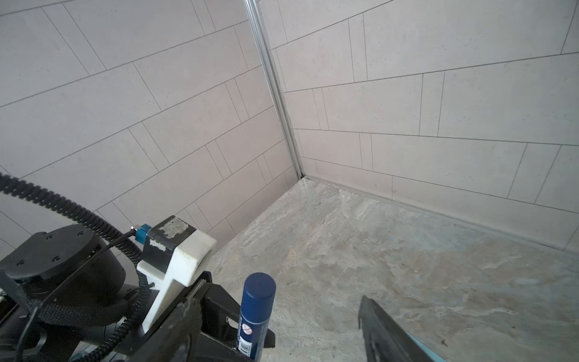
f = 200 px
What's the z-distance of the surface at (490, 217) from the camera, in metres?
roughly 0.476m
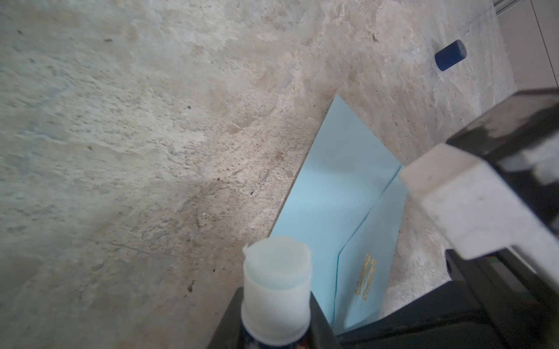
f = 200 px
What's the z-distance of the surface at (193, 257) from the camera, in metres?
roughly 0.101m
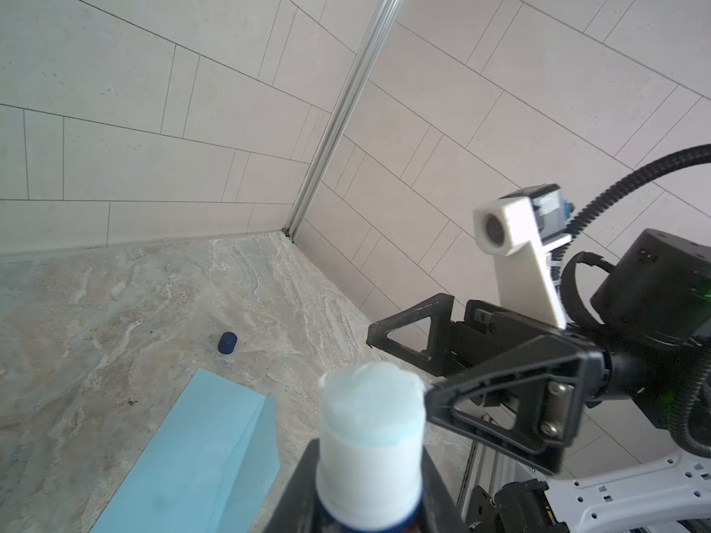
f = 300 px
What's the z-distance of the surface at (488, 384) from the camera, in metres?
roughly 0.149m
